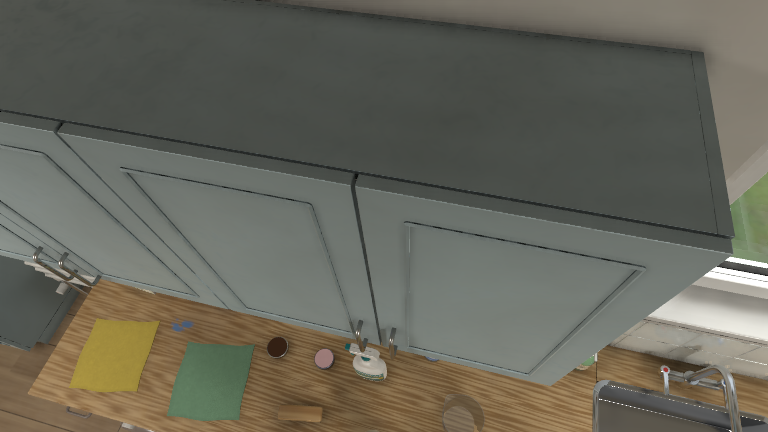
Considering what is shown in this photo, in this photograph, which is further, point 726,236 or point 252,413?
point 252,413

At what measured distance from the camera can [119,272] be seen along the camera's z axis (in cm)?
107.5

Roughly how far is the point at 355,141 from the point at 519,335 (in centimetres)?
46.4

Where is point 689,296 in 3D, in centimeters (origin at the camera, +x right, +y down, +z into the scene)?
(87.4, 23.0, 128.4)

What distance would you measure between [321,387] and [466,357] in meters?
0.691

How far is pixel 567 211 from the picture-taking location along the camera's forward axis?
1.540 feet

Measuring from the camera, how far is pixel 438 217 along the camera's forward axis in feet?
1.676

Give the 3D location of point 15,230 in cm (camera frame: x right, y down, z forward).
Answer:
(-81.0, 3.2, 98.6)

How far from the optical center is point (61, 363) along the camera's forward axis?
155.7 centimetres

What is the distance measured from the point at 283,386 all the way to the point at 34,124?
1145 mm

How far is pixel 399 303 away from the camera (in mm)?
782

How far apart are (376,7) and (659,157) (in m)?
0.421

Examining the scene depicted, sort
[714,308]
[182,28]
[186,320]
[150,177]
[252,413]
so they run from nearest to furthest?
1. [150,177]
2. [182,28]
3. [714,308]
4. [252,413]
5. [186,320]

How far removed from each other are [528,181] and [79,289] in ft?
8.935

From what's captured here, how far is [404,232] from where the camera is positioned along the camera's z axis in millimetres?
554

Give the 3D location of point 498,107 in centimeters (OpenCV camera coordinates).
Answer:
(14.0, -13.2, 54.7)

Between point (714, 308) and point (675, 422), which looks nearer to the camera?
point (714, 308)

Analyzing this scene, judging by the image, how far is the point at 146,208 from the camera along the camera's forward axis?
2.291 feet

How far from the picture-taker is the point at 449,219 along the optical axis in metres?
0.509

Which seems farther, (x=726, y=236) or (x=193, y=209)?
(x=193, y=209)

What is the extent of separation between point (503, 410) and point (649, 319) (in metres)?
0.514

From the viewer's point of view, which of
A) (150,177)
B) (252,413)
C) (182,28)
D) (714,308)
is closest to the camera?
(150,177)

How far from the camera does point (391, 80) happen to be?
580 mm
